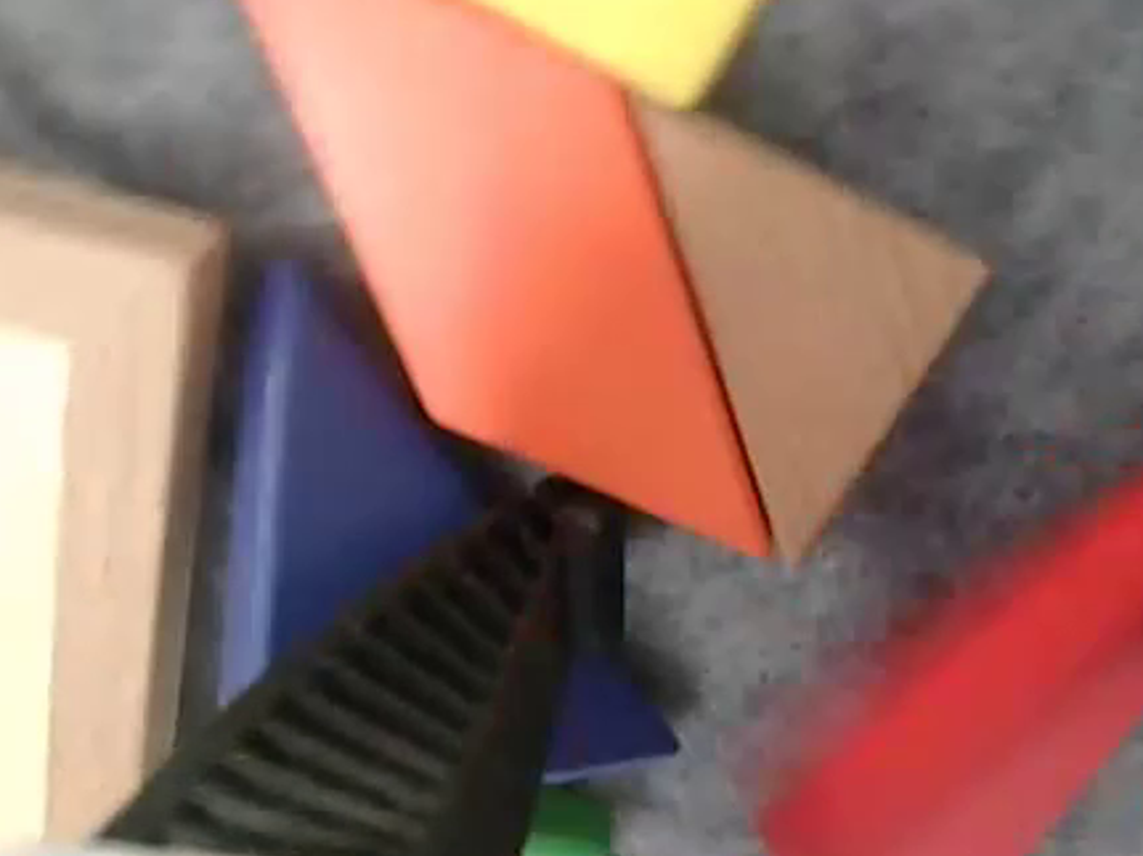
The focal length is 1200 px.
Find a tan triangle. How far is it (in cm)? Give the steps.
Pixel: (807, 329)
Opposite edges: (705, 329), (957, 247)
Span in the image = sqrt((957 - 705)^2 + (329 - 247)^2) = 265 px
Physical span: about 2.3 cm
Distance from the camera = focal length * physical span / span in the image = 1200 * 2.3 / 265 = 10.4 cm
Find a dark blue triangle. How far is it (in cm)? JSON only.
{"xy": [332, 491], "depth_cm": 11.0}
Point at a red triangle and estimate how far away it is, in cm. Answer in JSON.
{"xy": [1059, 632], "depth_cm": 10.8}
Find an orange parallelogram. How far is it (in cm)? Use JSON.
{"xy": [505, 290], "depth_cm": 10.6}
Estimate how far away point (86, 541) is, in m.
0.116
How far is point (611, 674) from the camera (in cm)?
13.1
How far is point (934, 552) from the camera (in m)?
0.124
